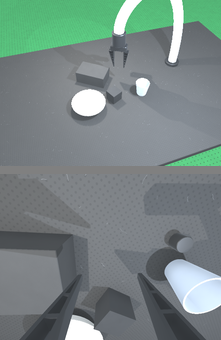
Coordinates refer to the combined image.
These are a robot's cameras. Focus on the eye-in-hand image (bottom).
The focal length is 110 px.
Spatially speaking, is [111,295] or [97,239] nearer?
[97,239]

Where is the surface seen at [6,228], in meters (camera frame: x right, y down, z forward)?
(-0.172, -0.047, 0.182)

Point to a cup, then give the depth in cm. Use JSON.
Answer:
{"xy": [201, 294], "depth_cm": 19.8}

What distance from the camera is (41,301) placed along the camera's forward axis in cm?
15.6

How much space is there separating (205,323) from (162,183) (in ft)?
1.411

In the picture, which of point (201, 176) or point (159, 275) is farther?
point (159, 275)

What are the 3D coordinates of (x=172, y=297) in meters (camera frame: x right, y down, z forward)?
(0.161, 0.105, 0.274)

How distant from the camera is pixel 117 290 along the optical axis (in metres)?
0.254

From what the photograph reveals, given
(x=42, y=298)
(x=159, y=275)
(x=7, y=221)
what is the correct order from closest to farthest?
(x=42, y=298) → (x=7, y=221) → (x=159, y=275)

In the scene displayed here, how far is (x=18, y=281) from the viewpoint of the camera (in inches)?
5.49

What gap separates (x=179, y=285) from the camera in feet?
0.581

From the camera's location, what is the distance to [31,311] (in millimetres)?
164

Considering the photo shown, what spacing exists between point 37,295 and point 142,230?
193mm

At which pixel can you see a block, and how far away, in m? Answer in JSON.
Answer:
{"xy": [113, 313], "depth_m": 0.197}

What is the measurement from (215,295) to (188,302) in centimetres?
4.4

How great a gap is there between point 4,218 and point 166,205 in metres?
0.265

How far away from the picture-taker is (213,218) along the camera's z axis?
0.624 ft

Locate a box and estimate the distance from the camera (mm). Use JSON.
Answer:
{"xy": [31, 270], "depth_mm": 134}

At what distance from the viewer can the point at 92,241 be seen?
19.8cm

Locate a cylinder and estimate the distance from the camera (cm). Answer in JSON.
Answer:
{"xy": [180, 242], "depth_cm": 17.9}

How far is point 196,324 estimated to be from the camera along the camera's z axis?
334 millimetres
